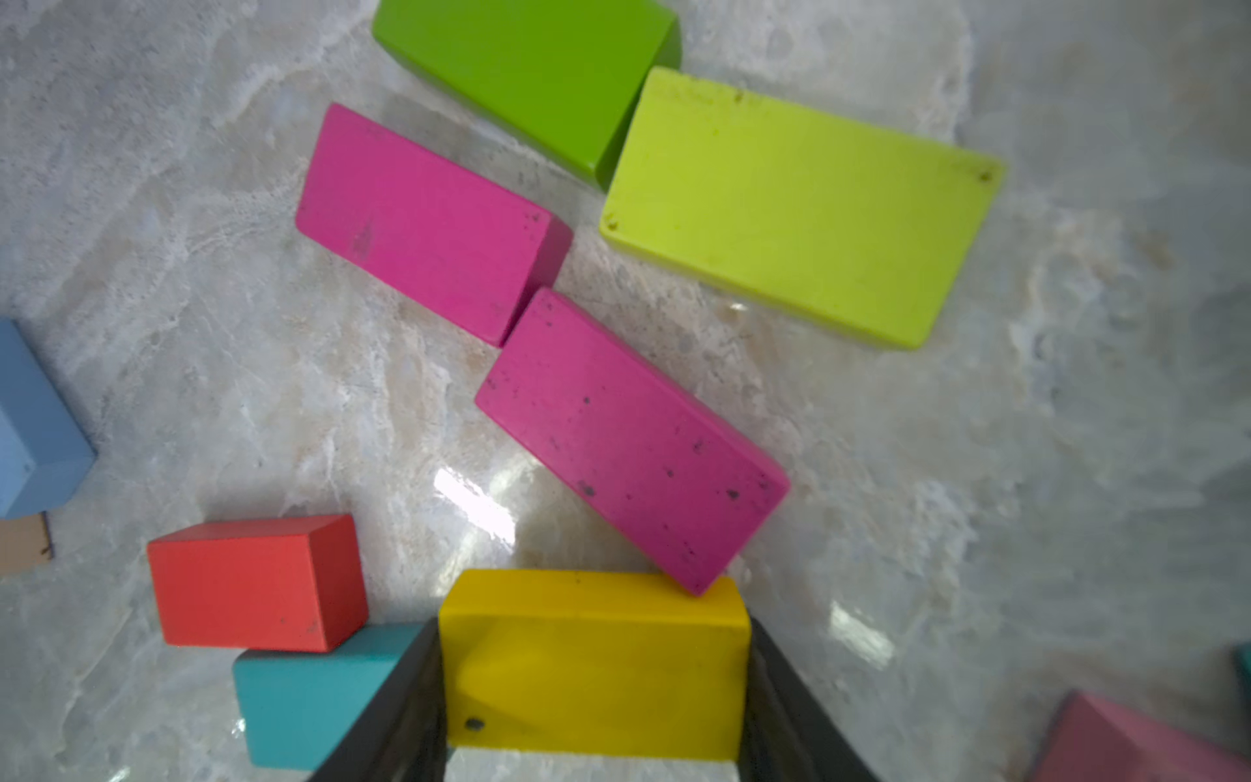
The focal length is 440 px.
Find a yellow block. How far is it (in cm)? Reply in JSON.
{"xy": [823, 213], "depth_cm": 7.7}
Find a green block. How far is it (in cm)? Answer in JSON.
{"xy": [549, 63], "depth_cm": 8.7}
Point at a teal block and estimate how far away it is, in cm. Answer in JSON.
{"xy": [306, 696], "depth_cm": 11.6}
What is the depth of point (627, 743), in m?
0.085
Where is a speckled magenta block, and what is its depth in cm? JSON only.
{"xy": [679, 481], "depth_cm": 8.7}
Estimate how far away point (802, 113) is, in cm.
7.6
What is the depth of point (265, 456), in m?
0.132
